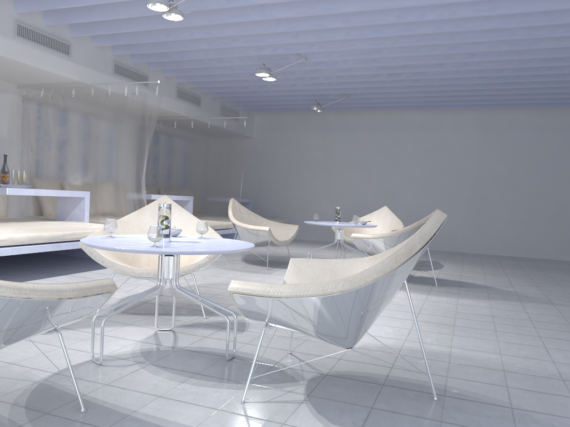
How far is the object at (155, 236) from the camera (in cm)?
214.2
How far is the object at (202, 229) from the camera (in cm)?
270.2
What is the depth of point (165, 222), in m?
2.367
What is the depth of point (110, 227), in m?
2.452
